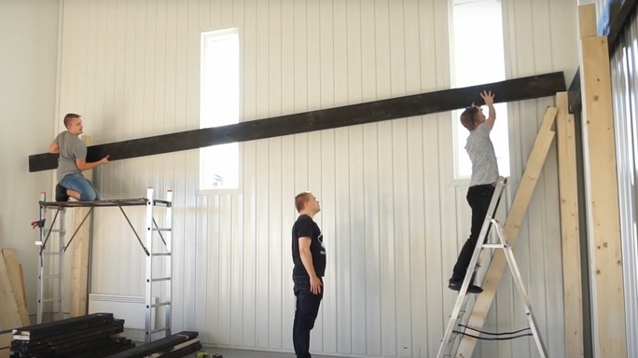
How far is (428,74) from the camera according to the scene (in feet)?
17.2

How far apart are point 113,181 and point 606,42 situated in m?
5.99

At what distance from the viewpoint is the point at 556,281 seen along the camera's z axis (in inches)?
181

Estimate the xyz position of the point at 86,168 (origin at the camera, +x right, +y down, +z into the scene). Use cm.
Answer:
(-287, -13, 597)

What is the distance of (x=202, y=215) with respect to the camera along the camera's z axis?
6116mm

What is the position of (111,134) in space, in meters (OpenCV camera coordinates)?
(-2.89, -0.61, 6.75)

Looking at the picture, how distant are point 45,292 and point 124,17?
4.01 m

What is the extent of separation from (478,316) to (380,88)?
103 inches

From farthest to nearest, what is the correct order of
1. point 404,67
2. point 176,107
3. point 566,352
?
point 176,107, point 404,67, point 566,352

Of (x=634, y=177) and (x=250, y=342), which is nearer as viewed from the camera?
(x=634, y=177)

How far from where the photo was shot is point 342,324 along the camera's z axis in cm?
527

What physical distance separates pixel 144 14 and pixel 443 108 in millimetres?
4398

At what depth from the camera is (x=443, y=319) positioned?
4.89 metres

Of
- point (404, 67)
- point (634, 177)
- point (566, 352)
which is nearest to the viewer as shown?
point (634, 177)

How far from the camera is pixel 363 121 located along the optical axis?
206 inches

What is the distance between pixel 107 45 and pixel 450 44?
15.6ft

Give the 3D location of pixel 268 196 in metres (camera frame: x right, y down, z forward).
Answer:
(-0.61, 0.21, 5.80)

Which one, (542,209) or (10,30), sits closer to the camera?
(542,209)

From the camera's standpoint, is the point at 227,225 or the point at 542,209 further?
the point at 227,225

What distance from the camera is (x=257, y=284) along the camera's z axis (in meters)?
5.73

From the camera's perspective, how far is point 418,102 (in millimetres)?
5007

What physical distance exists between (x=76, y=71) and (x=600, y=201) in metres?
6.92

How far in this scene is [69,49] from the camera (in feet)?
23.5
